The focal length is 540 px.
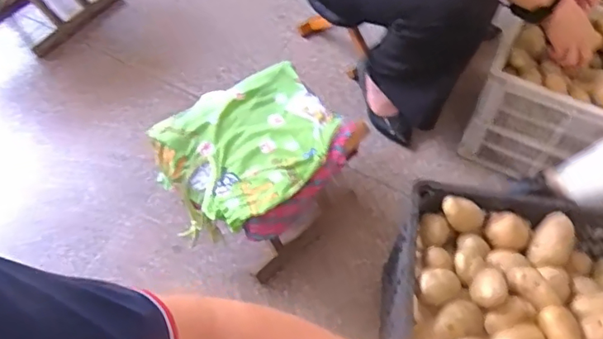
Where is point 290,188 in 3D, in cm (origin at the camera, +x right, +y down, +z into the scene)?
(-1.8, 3.2, 88.6)

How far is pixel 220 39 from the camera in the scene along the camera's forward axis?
145.3 cm

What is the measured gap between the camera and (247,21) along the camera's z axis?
147.4 centimetres

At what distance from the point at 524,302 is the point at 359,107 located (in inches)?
26.64

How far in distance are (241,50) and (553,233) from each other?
35.78 inches

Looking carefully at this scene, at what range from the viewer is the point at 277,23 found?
144.6 cm

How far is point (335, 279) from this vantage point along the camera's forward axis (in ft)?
3.553

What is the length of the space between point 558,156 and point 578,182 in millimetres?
170

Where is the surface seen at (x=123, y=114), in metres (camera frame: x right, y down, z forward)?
(-0.430, -0.133, 1.308)

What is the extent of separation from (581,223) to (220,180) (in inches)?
23.32

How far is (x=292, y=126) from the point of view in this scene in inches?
38.37

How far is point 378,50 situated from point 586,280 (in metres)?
0.622

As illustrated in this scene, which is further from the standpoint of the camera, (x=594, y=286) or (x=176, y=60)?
(x=176, y=60)

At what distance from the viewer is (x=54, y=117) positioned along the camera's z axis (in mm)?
1290

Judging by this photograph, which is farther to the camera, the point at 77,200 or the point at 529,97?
the point at 77,200

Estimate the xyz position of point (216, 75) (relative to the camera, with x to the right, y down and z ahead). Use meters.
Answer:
(-0.218, -0.239, 1.382)

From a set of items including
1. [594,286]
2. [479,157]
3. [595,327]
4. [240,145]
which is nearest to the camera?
[595,327]

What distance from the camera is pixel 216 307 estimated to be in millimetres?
407

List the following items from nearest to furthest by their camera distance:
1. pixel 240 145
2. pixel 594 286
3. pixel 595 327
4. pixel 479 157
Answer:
pixel 595 327
pixel 594 286
pixel 240 145
pixel 479 157

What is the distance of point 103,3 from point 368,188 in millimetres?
876

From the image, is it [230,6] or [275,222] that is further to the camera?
[230,6]

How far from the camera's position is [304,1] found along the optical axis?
4.874 feet

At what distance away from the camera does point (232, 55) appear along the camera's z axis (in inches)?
55.67
